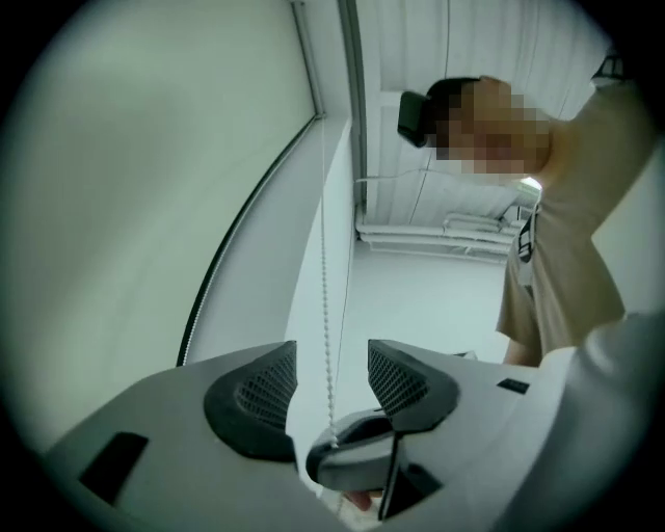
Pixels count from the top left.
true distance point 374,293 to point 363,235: 74 cm
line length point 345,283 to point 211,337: 85 cm
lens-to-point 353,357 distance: 155 cm
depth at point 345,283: 104 cm
